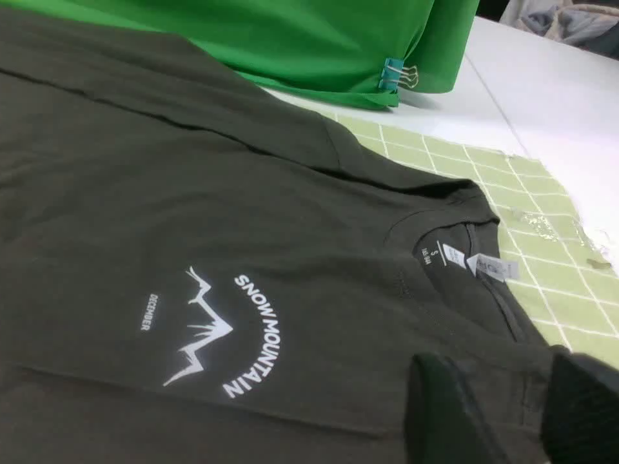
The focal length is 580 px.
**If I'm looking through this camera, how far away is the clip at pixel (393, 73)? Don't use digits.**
Sixty-seven centimetres.

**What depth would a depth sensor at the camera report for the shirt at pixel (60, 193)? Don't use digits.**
Thirty-nine centimetres.

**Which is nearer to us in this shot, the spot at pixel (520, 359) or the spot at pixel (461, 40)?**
The spot at pixel (520, 359).

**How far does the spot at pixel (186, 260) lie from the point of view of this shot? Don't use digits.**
Thirty-seven centimetres.

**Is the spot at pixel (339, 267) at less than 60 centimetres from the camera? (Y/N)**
Y.

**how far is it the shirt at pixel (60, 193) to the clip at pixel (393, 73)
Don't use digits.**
Forty-two centimetres.

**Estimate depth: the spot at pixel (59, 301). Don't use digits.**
Thirty-one centimetres.

